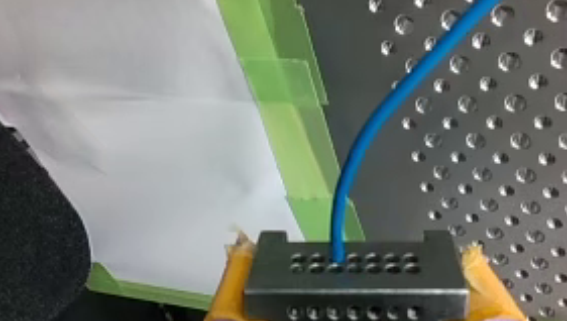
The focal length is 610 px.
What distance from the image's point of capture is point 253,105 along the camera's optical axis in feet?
1.061

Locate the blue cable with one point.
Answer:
(436, 53)

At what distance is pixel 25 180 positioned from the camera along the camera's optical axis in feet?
1.728

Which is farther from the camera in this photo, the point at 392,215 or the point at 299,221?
the point at 299,221

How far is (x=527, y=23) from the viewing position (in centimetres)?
22.4

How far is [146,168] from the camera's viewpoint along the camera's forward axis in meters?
0.423

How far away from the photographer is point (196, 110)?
0.351m

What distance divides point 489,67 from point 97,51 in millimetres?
229

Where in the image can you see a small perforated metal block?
(358, 291)

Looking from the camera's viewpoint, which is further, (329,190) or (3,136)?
(3,136)

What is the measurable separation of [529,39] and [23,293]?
0.467 metres

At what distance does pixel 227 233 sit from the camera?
421 mm

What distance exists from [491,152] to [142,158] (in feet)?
0.788

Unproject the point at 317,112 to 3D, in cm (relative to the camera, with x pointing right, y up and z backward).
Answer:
(1.7, 2.4, -30.3)

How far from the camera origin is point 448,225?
314 millimetres

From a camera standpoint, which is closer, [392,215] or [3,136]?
[392,215]

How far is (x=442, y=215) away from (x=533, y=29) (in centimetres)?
11.8

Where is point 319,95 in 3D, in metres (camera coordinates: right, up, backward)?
(0.018, 0.031, -0.296)

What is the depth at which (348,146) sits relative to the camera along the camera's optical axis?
1.018ft
